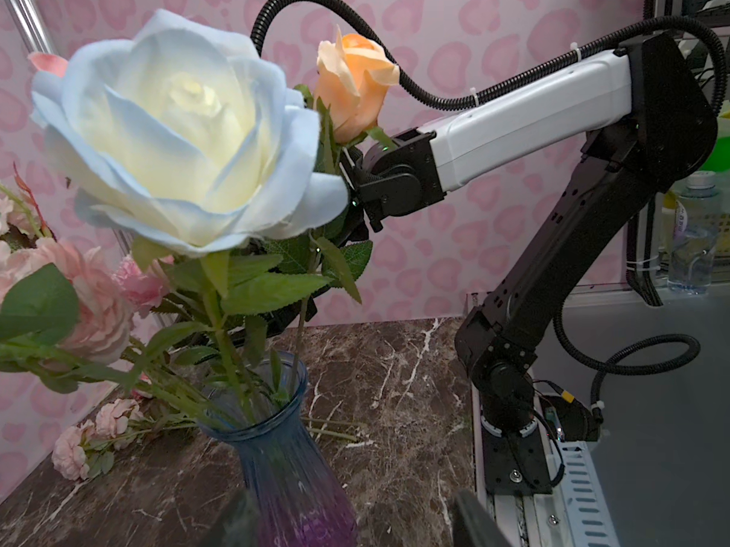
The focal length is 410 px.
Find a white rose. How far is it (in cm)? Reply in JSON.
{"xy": [178, 128], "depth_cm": 10.8}
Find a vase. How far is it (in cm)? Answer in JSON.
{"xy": [307, 531], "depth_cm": 38.6}
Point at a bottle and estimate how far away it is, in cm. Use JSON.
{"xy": [697, 209], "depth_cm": 61.6}
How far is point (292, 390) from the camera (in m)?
0.355
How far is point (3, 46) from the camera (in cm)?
72.1
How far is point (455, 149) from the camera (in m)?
0.364
